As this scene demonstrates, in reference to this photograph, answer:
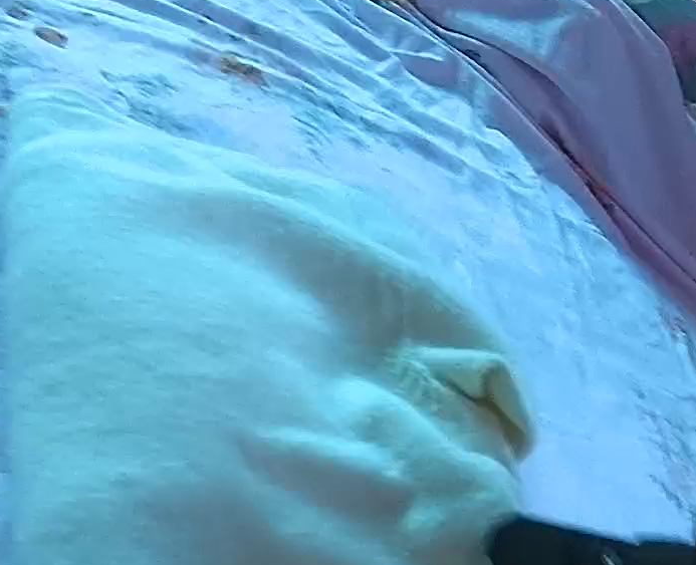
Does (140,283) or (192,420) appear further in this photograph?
(140,283)

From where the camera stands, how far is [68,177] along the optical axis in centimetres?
24.3

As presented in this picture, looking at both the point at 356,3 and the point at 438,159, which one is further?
the point at 356,3

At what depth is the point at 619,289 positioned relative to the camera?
645 mm

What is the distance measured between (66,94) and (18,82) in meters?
0.04

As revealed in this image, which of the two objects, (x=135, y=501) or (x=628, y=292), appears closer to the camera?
(x=135, y=501)

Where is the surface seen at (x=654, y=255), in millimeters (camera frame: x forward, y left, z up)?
(805, -349, 43)

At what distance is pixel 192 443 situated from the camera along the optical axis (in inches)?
6.97

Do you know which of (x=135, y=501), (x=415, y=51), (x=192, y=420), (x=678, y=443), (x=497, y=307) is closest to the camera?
(x=135, y=501)

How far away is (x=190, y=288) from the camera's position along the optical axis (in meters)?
0.22

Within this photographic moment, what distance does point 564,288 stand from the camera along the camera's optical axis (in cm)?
54.7

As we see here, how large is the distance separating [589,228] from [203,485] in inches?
24.36

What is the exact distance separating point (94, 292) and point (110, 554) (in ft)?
0.27

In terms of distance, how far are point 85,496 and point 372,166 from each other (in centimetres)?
35.9

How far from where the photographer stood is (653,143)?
0.82 metres

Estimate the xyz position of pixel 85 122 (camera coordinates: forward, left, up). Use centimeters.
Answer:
(29.3, 10.5, 6.9)

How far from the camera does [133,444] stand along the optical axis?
0.561 ft

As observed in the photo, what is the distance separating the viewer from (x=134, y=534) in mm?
154

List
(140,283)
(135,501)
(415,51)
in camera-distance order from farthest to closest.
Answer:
(415,51) > (140,283) > (135,501)

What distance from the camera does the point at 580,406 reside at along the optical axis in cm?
42.8

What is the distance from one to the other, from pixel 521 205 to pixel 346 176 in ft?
0.75

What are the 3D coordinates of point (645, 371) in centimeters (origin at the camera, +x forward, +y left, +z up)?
(55.1, -23.4, -6.0)

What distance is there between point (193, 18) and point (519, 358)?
1.089ft
